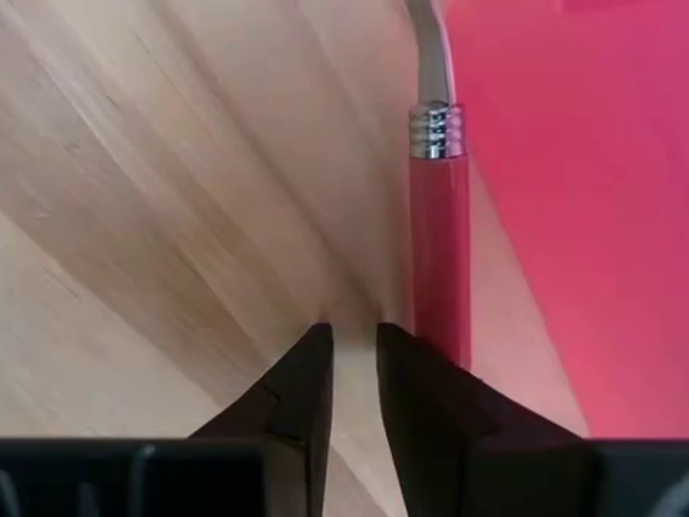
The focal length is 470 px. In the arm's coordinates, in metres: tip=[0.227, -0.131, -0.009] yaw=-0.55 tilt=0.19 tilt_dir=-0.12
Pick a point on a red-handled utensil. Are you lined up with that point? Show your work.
Red-handled utensil: at (441, 246)
Going straight down, the gripper lands at: (359, 340)
Gap right in the picture ≈ 0.015 m
Gap up in the picture ≈ 0.023 m
Picture right, in the arm's axes = (cos(yaw), sin(yaw)) = (cos(-0.55), sin(-0.55)) = (0.853, -0.523)
Picture up, in the arm's axes = (-sin(yaw), cos(yaw)) = (0.523, 0.853)
Move = gap right × picture right + gap up × picture up = 0.015 × (0.853, -0.523) + 0.023 × (0.523, 0.853) = (0.025, 0.012) m
New position = tip + move = (0.227, -0.131) + (0.025, 0.012) = (0.252, -0.119) m
Length of the move = √(0.025² + 0.012²) = 0.028 m
Lined up (within 0.02 m)? 0.028 ≥ 0.02, so no
